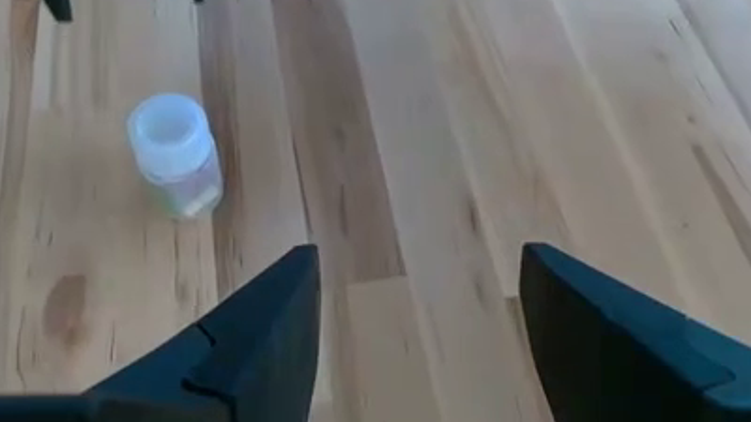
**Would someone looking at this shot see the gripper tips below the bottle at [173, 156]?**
Yes.

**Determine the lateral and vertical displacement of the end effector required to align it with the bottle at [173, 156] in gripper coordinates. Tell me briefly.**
Shift 9.1 cm left and 2.9 cm down.

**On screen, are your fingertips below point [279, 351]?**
No.

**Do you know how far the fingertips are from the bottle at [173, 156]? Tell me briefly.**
Something like 16.8 cm.

